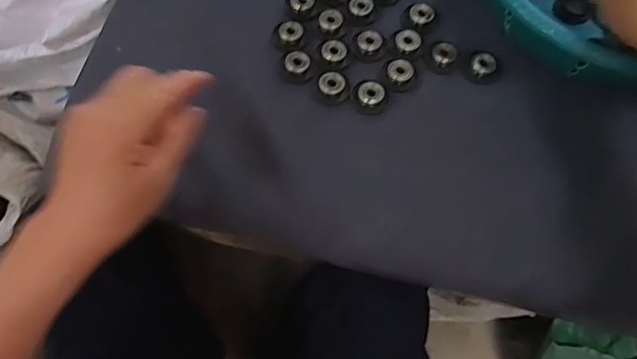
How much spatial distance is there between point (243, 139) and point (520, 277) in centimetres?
23.5

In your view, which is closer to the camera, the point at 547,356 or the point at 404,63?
the point at 404,63

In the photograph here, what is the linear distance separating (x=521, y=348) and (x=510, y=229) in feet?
1.62

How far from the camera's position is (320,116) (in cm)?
43.9

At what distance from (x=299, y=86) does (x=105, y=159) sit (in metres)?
0.20

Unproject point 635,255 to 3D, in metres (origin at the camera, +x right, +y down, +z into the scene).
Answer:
(0.219, 0.052, 0.379)

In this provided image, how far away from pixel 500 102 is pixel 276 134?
18.3 cm

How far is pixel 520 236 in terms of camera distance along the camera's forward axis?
39.9 centimetres

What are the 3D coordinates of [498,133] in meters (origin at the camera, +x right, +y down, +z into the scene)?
(0.141, -0.038, 0.419)

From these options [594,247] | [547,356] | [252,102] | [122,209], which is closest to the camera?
[122,209]

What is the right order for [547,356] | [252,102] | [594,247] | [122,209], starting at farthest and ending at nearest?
[547,356] → [252,102] → [594,247] → [122,209]

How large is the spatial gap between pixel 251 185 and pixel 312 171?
0.05 meters

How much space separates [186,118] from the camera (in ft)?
1.06

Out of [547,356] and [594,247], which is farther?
[547,356]

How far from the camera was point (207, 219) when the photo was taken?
419 millimetres

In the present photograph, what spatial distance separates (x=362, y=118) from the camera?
0.44 metres

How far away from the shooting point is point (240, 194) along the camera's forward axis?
1.384 ft

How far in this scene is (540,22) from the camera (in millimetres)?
383

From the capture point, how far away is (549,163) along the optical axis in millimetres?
406

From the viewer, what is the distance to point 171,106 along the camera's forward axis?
0.32 m

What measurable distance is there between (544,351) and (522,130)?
428mm

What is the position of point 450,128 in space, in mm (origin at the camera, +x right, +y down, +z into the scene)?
(107, -43, 429)
